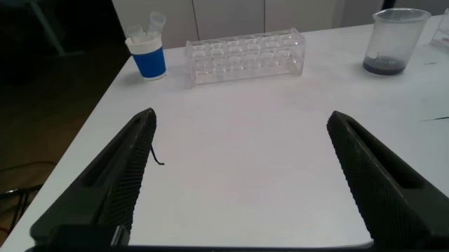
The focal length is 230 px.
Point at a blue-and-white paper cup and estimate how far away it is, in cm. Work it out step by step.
Location: (145, 51)
Endpoints: (143, 42), (149, 80)
Apparent size = √((149 - 143)² + (80 - 42)²) = 38 px
Physical size ≈ 8.5 cm
Depth = focal length · physical size / apparent size = 230 · 8.5 / 38 = 51.4 cm
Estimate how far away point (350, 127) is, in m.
0.10
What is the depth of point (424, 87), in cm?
39.8
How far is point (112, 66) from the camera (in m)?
2.55
